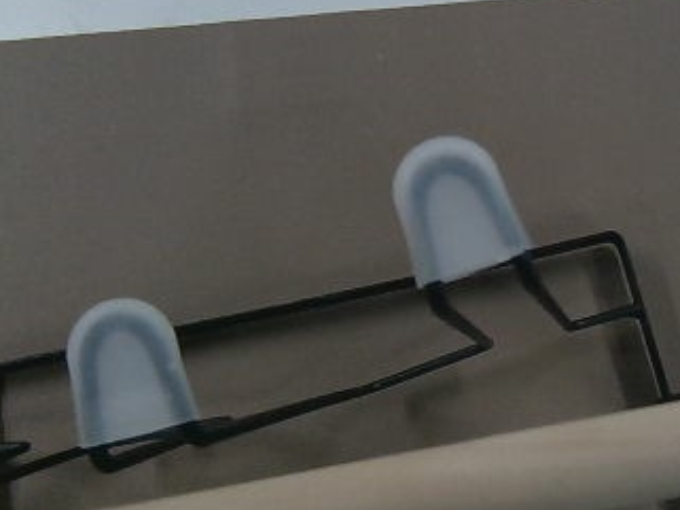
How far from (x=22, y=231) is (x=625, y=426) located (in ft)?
0.891

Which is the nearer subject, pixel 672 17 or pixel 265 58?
pixel 672 17

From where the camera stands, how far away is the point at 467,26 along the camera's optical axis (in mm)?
346

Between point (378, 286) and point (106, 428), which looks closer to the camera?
point (106, 428)

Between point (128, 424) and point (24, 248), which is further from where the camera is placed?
point (24, 248)

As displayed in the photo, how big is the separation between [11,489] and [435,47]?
0.684 ft

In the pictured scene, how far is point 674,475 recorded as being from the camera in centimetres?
13.8

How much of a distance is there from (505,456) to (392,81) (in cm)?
22.4

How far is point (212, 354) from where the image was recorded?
0.341 m

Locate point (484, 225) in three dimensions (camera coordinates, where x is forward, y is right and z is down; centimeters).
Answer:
(17.1, 2.5, -0.5)

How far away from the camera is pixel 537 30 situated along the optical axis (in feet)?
1.119

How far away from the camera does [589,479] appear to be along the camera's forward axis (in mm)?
140

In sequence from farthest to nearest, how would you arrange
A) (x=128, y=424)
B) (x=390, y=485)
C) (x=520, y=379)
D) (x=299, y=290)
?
1. (x=299, y=290)
2. (x=520, y=379)
3. (x=128, y=424)
4. (x=390, y=485)

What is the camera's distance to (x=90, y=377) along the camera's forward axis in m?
0.178

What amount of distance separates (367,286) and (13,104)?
0.149 m

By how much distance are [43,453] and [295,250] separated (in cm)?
10.8

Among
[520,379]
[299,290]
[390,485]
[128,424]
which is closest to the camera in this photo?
[390,485]

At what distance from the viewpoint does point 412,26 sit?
350mm

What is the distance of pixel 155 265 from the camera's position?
1.154ft

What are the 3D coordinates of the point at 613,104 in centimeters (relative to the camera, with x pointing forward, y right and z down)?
(33.1, 9.3, -5.2)

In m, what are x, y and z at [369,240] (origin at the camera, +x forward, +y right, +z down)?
(0.338, 0.010, -0.005)

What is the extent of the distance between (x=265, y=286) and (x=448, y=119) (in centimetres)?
8.5

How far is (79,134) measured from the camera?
1.201 feet
